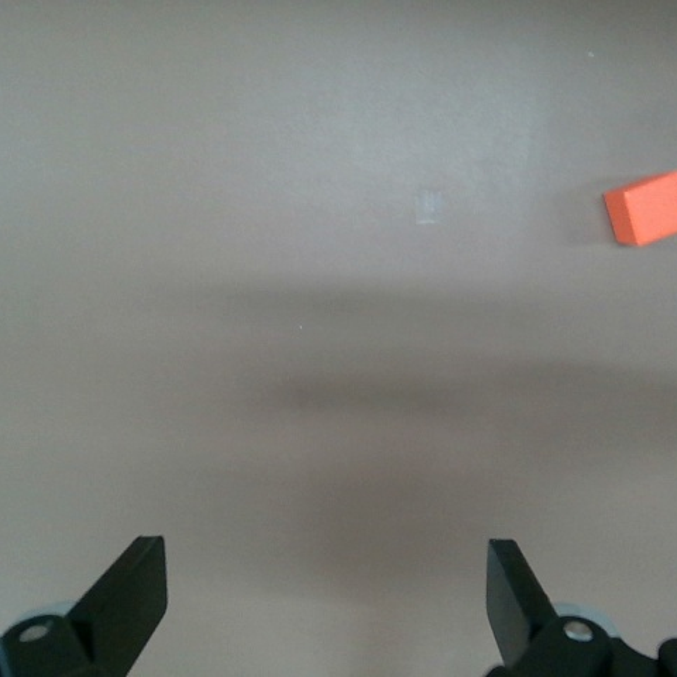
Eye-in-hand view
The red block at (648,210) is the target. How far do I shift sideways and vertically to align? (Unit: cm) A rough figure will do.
25 centimetres right / 15 centimetres up

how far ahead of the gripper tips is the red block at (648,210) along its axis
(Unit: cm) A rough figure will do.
Approximately 31 centimetres

